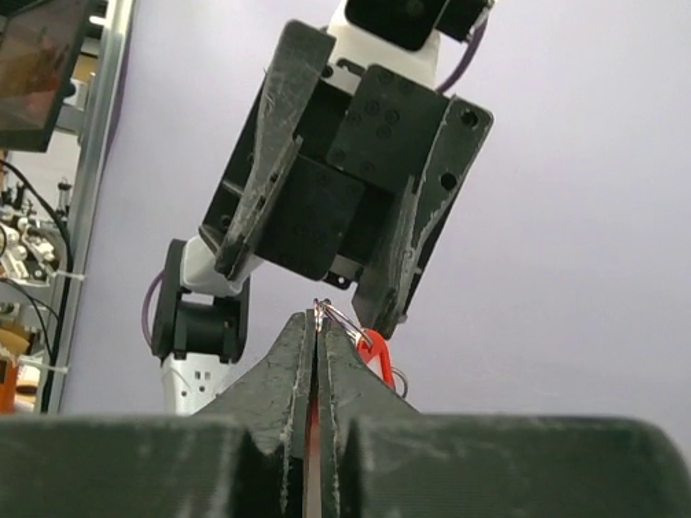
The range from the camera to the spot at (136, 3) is 0.716 metres.
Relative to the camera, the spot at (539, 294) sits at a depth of 0.811 metres.
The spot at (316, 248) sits 0.246 metres from the camera.
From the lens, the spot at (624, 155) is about 0.808 metres away.
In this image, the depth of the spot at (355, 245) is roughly 0.257 metres.
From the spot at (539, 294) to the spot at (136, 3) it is 0.703 metres.
